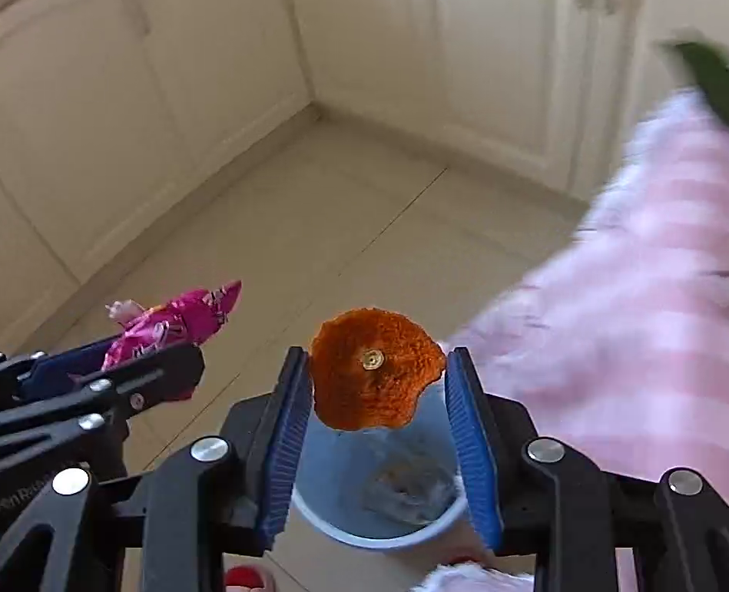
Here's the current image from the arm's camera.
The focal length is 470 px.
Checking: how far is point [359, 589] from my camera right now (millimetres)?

661mm.

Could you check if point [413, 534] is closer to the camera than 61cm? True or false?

True.

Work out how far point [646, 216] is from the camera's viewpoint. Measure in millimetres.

147mm.

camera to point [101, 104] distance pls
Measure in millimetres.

856mm.

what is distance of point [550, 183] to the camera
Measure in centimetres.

98.2cm.

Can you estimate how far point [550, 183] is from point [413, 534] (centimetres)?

80.2cm.

